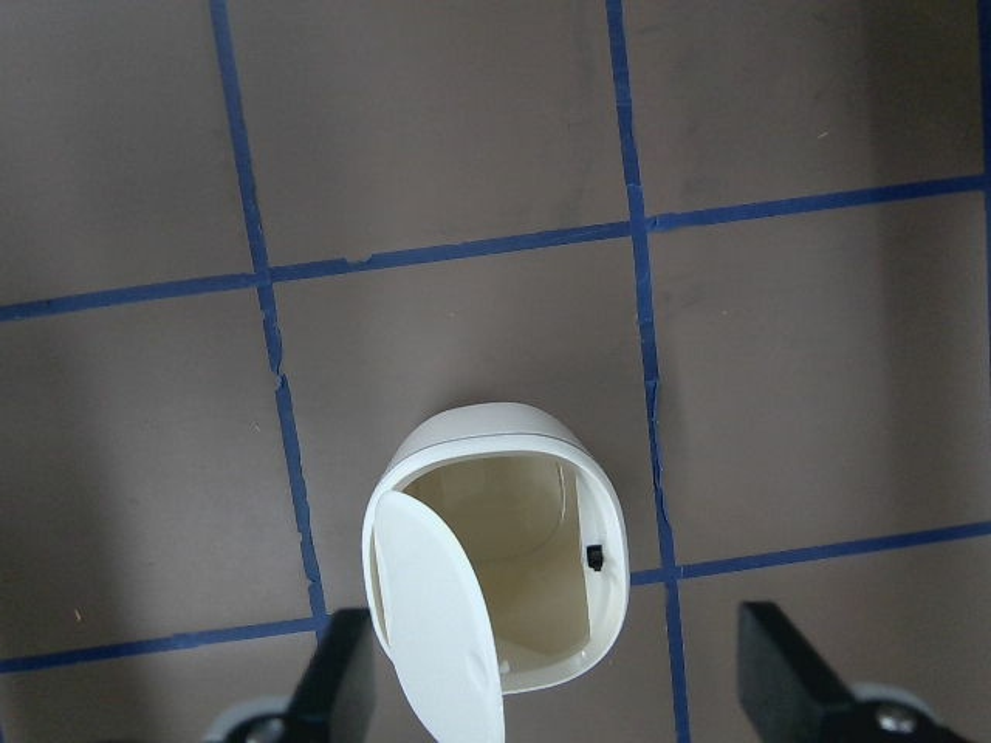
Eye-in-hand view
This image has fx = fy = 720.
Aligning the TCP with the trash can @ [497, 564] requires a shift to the left.
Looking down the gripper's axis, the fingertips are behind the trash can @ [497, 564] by 311 mm.
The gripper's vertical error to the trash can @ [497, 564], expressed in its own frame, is 100 mm down.
